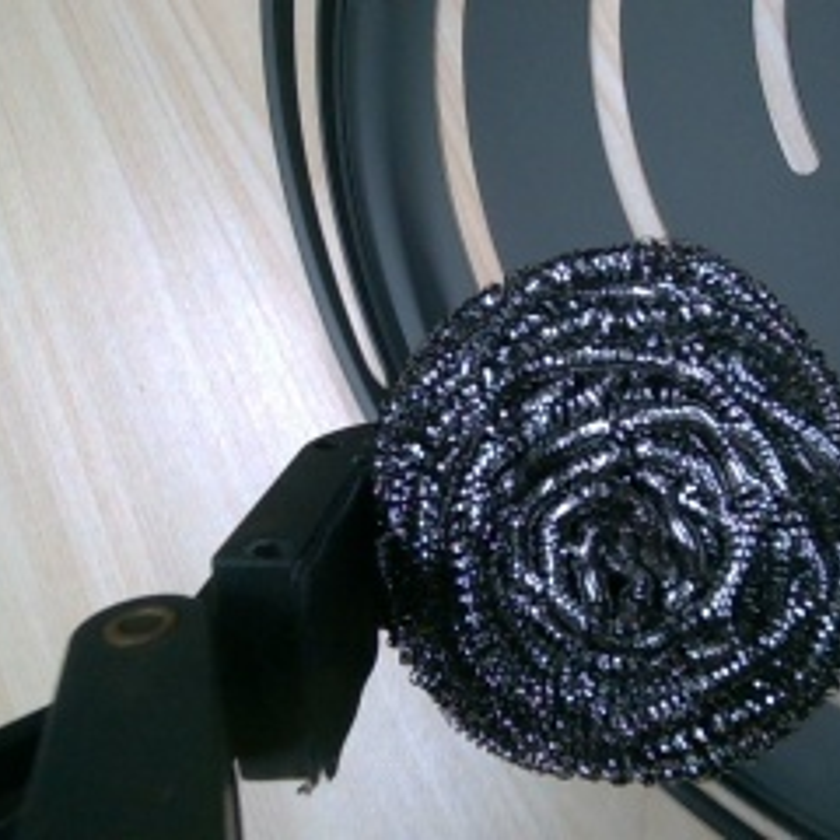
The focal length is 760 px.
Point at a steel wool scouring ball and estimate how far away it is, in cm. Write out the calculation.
Pixel: (635, 544)
Opposite edges: (608, 249), (651, 779)
Apparent size = √((651 − 608)² + (779 − 249)²) = 532 px
True size ≈ 4.7 cm
Distance = focal length × true size ÷ apparent size = 760 × 4.7 ÷ 532 = 6.7 cm
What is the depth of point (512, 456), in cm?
6.6
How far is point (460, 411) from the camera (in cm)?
6.8
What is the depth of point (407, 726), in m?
0.181
